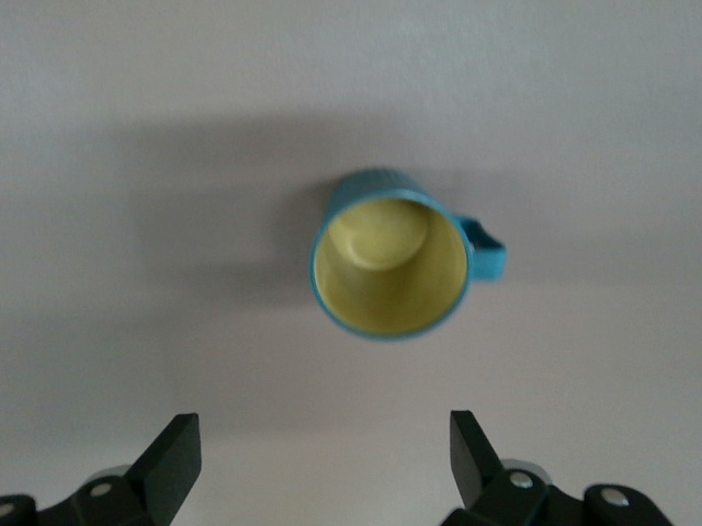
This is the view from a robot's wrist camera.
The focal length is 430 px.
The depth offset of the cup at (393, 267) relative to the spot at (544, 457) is -74 millimetres.
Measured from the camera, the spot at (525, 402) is 362 millimetres away.
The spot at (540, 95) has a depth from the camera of 272 millimetres.
